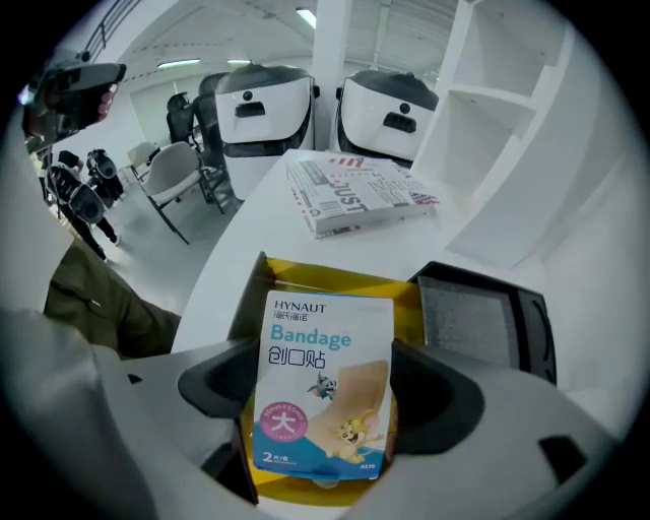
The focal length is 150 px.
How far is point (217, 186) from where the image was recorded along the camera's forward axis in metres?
1.26

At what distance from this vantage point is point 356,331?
0.273 feet

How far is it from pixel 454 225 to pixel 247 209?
0.40 meters

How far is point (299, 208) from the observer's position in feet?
0.78

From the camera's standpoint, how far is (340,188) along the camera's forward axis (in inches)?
8.68

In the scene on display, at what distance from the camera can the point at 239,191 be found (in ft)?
3.14

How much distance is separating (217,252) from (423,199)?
340 millimetres

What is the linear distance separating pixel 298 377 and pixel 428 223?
11.98 inches

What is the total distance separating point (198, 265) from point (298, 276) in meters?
1.19

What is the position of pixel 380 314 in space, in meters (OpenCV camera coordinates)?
(0.034, 0.033, 0.090)

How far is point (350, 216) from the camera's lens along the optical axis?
19.8cm

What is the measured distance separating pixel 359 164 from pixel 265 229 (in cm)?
22.9

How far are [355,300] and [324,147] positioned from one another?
1446mm

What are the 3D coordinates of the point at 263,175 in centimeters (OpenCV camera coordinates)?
(-38.7, -53.8, 84.4)

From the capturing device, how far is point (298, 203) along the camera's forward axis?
9.68 inches

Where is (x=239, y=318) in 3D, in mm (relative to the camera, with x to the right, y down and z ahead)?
(-62, 41, 98)

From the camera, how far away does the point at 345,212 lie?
0.19 m

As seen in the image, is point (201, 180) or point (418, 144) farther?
point (201, 180)

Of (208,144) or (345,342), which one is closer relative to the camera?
(345,342)

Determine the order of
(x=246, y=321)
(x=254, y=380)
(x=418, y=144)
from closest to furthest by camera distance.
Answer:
(x=254, y=380) < (x=246, y=321) < (x=418, y=144)

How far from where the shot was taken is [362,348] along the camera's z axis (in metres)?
0.08

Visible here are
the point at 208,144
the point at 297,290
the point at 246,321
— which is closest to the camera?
the point at 246,321

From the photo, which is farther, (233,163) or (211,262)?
(233,163)
